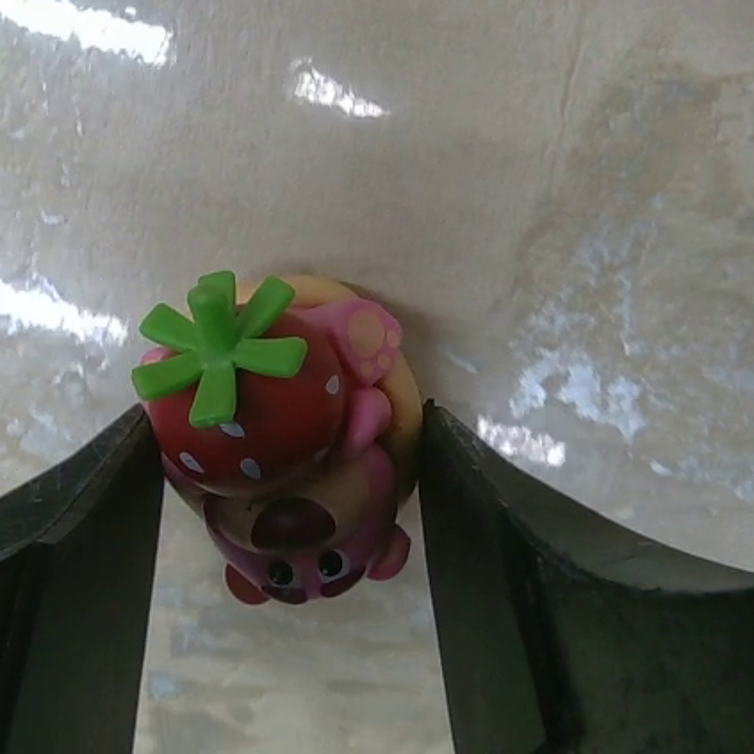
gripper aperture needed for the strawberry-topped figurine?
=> 0.032 m.
